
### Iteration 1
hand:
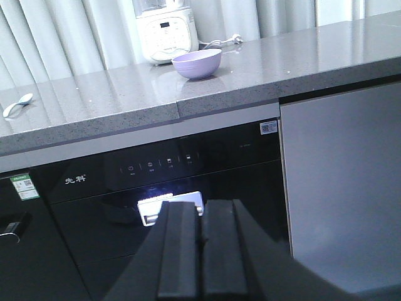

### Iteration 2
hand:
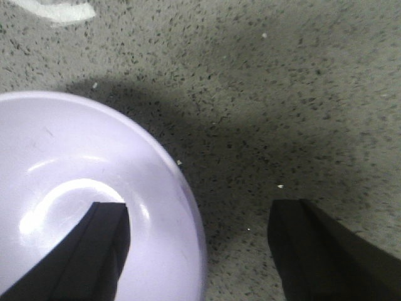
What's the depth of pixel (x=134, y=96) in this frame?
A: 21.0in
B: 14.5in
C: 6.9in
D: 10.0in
C: 6.9in
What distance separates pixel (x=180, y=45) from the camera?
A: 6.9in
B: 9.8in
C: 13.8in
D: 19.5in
A: 6.9in
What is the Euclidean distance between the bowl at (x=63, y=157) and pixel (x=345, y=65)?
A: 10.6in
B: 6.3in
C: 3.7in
B: 6.3in
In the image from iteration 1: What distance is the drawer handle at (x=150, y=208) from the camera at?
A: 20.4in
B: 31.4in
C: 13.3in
B: 31.4in
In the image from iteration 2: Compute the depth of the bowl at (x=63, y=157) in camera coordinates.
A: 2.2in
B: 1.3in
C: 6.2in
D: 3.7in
C: 6.2in
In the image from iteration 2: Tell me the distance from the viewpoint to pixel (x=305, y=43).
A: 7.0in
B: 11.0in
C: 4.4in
A: 7.0in
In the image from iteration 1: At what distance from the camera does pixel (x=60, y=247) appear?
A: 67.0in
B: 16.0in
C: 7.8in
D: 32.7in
D: 32.7in
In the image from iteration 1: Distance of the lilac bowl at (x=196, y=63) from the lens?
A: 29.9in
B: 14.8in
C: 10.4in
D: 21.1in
A: 29.9in
